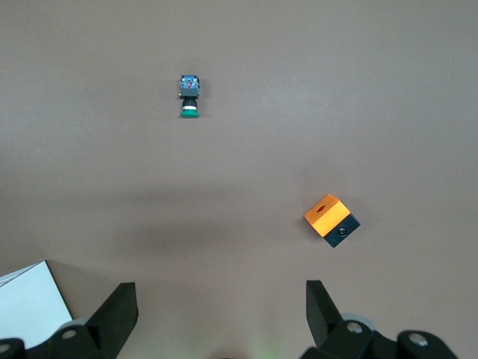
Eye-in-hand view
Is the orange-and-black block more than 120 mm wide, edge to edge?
No.
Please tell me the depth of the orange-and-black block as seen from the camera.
Looks like 554 mm.
